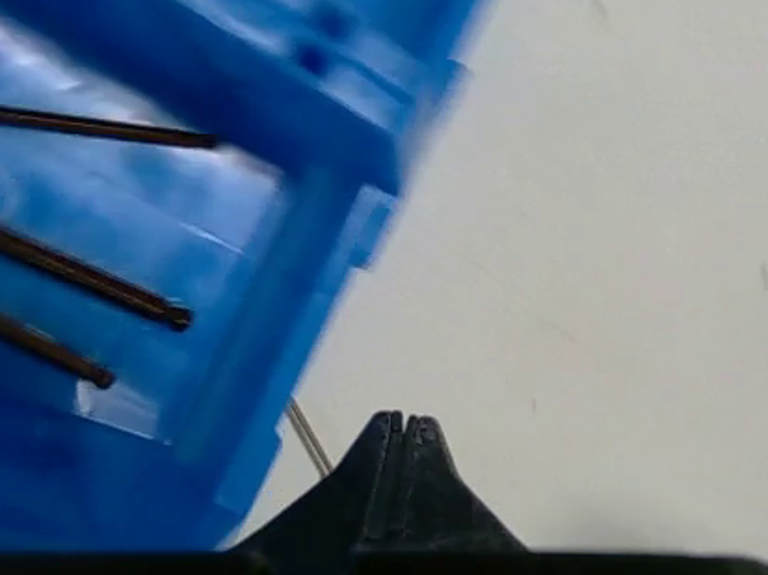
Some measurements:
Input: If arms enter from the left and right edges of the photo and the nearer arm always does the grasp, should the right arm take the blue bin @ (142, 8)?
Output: No
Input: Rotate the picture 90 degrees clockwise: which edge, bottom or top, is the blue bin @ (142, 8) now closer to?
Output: Top
